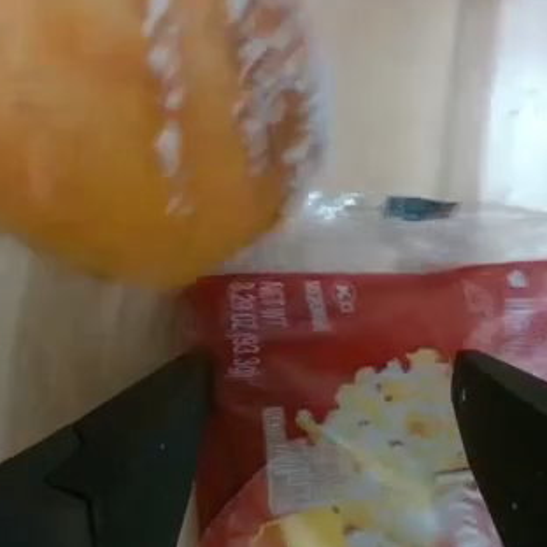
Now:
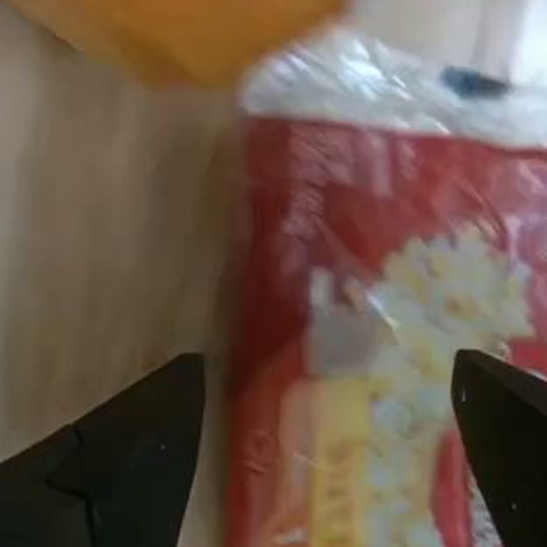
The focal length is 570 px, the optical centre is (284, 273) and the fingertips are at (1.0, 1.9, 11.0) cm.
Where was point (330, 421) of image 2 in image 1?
out of view
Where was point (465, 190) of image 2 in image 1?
[413, 315]
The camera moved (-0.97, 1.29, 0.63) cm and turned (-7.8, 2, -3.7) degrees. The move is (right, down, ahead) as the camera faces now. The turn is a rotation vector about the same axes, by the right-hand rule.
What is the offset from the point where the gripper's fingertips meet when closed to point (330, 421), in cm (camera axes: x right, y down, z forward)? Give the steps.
Match in image 1: out of view, so can't triangulate
Depth ≈ 12.2 cm
Right of the camera = (x - centre x) · depth / focal length = (330 - 284) · 12.2 / 570 = 1.0 cm
Down from the camera = (y - centre y) · depth / focal length = (421 - 273) · 12.2 / 570 = 3.2 cm
Offset = (right, down, depth) - fingertips = (1.0, 3.2, 12.2) - (1.0, 1.9, 11.0) = (0.0, 1.3, 1.2) cm
Is that point where the fingertips would close? maybe
